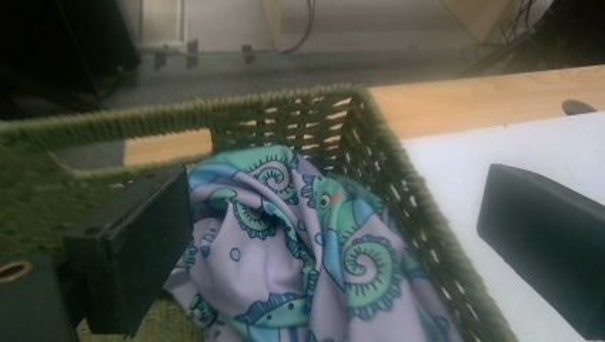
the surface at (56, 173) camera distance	16.6 centimeters
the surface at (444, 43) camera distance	170.9 centimeters
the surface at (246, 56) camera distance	149.0 centimeters
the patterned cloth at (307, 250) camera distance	15.5 centimeters
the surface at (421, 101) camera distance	38.6 centimeters
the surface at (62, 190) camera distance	17.5 centimeters
